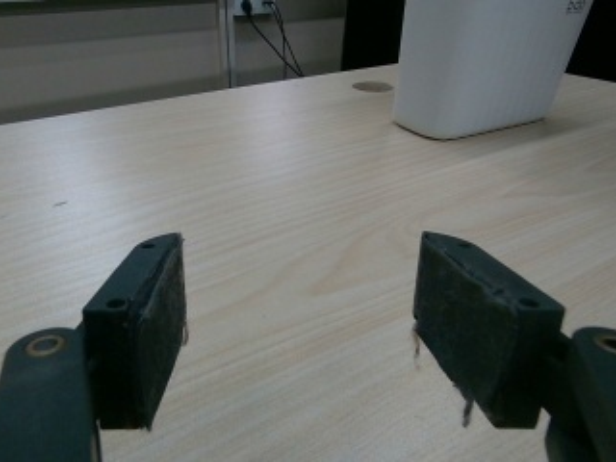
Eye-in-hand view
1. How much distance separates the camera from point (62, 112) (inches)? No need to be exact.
54 inches.
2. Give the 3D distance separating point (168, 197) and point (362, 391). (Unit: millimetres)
175 millimetres.
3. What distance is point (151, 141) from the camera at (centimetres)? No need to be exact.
34 centimetres.
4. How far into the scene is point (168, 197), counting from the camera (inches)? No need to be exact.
10 inches.
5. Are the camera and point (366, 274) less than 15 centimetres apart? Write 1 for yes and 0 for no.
0
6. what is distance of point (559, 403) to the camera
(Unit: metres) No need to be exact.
0.07 metres.
